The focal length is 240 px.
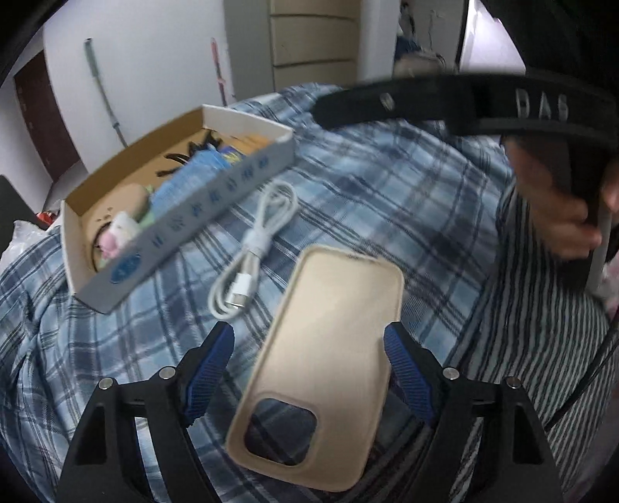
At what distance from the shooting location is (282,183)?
19.9 centimetres

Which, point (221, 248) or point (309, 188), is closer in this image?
point (221, 248)

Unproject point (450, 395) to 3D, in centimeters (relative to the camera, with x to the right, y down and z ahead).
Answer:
(4.7, 4.4, 5.9)

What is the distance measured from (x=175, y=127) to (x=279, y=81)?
31.96 inches

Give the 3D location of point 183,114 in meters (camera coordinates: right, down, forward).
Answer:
(-0.176, -0.206, 0.253)

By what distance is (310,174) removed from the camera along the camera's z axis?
23.1 cm

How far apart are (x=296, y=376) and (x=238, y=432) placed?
4.9 centimetres

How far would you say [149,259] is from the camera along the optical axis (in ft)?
0.509

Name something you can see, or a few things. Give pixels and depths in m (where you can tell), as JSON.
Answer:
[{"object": "beige soft phone case", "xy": [329, 340], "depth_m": 0.136}, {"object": "blue plaid shirt", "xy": [387, 201], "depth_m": 0.205}, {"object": "coiled white cable", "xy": [259, 235]}]

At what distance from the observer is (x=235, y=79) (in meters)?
1.010

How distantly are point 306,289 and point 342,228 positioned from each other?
0.063 m

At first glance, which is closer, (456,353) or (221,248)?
(456,353)

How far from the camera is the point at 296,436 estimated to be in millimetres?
104

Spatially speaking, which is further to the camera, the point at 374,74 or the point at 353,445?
the point at 374,74

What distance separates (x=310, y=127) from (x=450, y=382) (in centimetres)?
32.0

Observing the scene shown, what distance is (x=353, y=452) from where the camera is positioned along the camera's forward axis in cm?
9.7

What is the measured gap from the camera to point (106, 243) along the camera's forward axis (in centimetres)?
13.4

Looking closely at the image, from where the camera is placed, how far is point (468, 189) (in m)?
0.219
